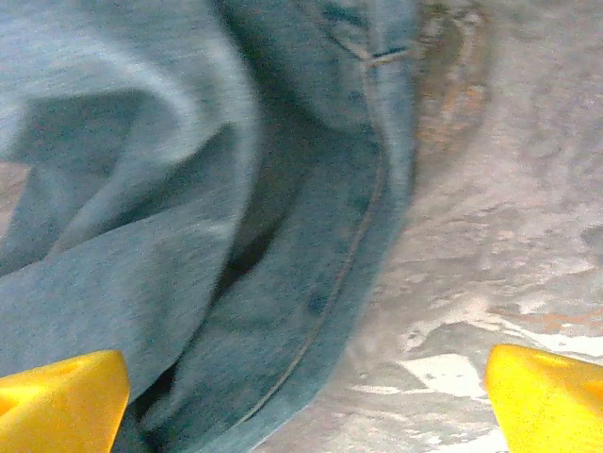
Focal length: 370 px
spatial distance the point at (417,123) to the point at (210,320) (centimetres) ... 14
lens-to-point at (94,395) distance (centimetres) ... 8
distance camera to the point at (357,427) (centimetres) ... 19
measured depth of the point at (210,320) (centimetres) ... 18
